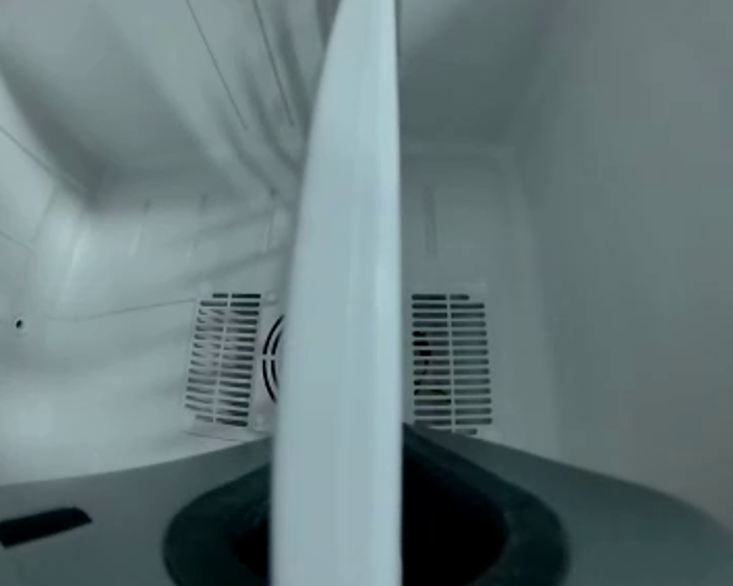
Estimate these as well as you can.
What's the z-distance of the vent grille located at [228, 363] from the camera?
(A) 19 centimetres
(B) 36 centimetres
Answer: A
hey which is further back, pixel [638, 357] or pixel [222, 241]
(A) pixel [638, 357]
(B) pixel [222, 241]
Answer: B
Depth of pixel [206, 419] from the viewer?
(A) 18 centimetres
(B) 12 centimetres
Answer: A
